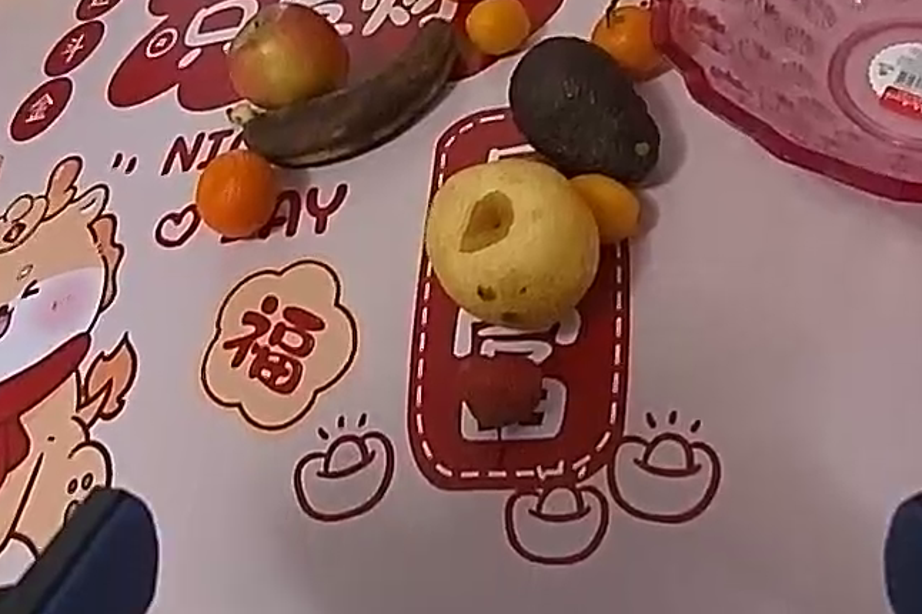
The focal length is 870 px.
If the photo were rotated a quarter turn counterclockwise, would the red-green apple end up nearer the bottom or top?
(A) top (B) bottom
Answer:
(B)
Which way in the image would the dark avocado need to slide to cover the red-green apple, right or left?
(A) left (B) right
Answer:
(A)
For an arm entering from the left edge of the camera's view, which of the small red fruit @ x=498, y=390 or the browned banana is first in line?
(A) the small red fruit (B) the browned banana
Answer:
(B)
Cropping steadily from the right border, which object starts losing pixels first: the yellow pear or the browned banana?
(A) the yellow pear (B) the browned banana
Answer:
(A)
